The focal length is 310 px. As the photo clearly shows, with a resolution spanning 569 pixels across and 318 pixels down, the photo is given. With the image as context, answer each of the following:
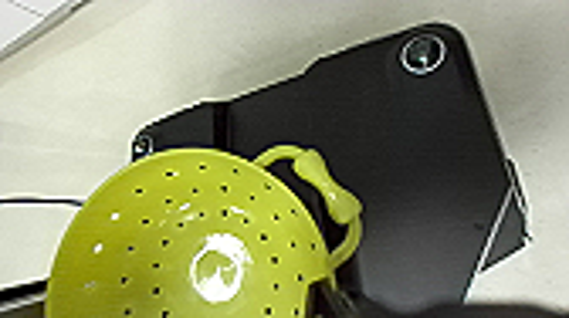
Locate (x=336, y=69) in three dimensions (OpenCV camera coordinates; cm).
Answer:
(8.0, -13.5, 45.9)

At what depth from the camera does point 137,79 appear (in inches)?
42.71

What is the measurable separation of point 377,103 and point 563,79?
0.423 m

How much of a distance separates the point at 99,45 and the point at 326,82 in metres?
1.118

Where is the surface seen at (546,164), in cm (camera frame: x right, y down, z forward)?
(48.7, 1.0, 56.5)

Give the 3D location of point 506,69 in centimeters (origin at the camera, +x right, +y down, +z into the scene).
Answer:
(44.4, -18.0, 61.0)

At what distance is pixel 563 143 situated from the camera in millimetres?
557

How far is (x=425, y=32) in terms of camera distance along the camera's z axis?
41.0cm

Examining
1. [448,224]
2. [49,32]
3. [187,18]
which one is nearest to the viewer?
[448,224]

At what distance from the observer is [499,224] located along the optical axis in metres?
0.337

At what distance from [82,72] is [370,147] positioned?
4.195 ft

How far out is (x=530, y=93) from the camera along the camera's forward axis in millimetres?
587

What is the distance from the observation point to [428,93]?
1.308ft

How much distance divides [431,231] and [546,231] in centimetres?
35.7

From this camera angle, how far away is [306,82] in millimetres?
479

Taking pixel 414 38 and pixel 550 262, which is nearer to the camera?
pixel 414 38

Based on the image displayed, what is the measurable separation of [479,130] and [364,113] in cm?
14.0

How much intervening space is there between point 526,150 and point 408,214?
1.227ft

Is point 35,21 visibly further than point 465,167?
Yes

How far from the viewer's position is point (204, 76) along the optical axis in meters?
0.951

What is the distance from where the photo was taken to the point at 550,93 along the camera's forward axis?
57.4cm

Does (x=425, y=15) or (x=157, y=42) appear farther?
(x=157, y=42)

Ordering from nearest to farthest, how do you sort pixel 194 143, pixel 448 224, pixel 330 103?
pixel 448 224 → pixel 330 103 → pixel 194 143
